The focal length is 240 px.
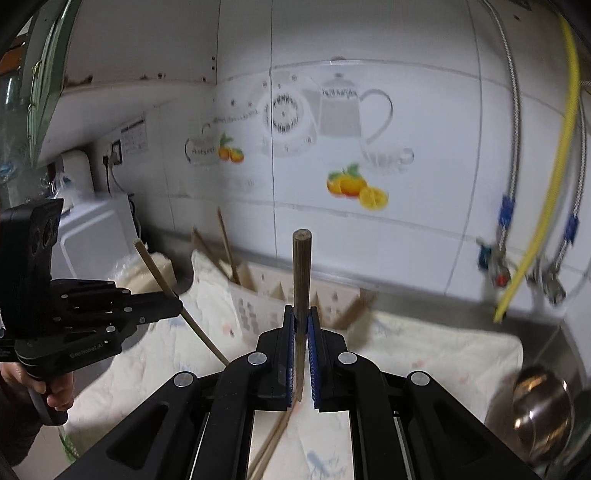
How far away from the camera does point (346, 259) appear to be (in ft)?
1.35

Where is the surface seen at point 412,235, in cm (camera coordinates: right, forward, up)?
(18.4, 34.2, 0.9)

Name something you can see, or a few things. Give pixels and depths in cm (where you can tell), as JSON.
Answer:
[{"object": "steel bowl", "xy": [544, 411]}, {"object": "white appliance", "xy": [98, 239], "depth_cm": 45.4}, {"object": "white slotted utensil holder", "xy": [256, 300], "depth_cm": 32.7}]

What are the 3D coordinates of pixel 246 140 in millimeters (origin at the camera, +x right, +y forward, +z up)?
(-90, 401, 184)

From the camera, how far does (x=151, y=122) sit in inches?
19.14

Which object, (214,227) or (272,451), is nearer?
(272,451)

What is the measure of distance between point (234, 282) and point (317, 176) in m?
0.21

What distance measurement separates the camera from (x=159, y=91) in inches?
12.84

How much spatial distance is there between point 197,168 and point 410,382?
532 millimetres

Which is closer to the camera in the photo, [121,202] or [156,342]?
[156,342]

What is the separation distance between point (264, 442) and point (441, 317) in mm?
347

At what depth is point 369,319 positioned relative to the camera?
15.34 inches

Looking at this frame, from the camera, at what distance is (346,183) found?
0.36m

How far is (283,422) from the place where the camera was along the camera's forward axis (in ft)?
0.85

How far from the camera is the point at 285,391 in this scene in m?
0.07

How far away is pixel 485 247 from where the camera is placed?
0.28 meters

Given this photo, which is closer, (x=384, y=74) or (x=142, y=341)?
(x=384, y=74)

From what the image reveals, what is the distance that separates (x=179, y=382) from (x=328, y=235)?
14.35 inches
